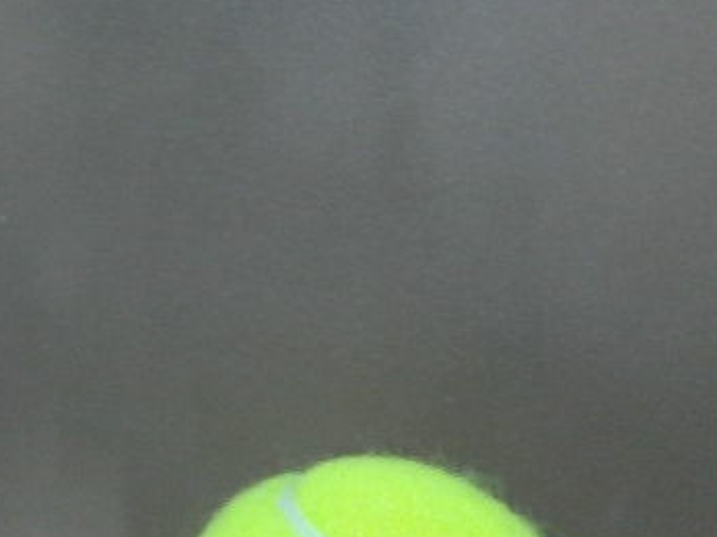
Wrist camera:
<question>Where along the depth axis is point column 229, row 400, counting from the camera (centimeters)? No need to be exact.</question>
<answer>21 centimeters</answer>
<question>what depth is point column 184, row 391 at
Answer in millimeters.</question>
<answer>210 millimeters</answer>
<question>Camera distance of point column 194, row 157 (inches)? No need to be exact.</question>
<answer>8 inches</answer>
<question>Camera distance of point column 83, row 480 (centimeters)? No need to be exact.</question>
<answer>21 centimeters</answer>
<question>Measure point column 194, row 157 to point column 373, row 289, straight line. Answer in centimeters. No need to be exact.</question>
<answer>5 centimeters</answer>
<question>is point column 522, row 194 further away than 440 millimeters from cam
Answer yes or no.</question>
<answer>no</answer>
